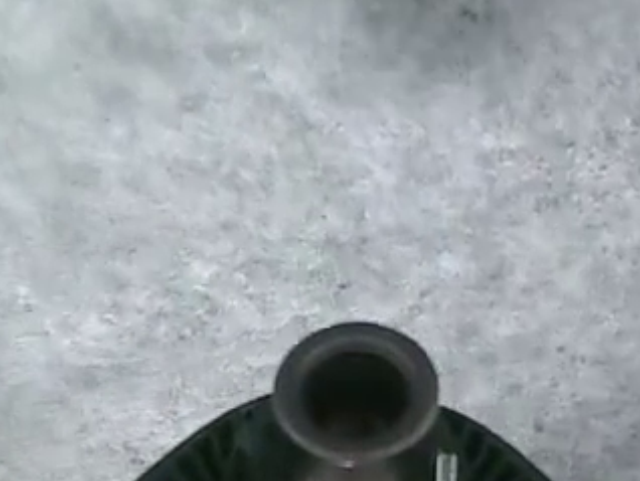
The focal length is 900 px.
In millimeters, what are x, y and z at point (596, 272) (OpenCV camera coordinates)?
(59, 7, 188)

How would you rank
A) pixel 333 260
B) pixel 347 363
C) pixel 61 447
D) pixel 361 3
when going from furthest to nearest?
pixel 61 447
pixel 333 260
pixel 361 3
pixel 347 363

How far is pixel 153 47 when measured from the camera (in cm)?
15.7

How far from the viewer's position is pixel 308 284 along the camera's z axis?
0.187 m

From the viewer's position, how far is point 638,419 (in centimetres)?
21.4

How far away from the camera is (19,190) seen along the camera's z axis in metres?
0.172

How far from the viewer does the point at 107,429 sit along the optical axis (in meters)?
0.208

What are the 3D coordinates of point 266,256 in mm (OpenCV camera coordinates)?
(-11, 3, 182)

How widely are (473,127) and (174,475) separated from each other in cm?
8.8

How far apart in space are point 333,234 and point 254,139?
0.084ft

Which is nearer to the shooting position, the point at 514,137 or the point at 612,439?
the point at 514,137

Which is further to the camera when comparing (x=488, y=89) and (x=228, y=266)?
(x=228, y=266)

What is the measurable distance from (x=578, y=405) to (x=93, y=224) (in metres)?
0.117

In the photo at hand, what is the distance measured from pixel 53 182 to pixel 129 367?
0.047 m

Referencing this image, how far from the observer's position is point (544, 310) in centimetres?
19.3

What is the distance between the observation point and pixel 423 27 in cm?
15.6

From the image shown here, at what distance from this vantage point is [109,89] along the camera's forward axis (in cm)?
16.1

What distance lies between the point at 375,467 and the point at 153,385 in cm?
10.3

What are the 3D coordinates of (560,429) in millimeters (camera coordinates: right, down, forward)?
(58, 46, 215)

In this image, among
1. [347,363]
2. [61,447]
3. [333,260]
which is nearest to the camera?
[347,363]

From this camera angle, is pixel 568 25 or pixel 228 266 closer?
pixel 568 25

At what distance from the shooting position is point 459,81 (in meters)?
0.162

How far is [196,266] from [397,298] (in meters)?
0.042
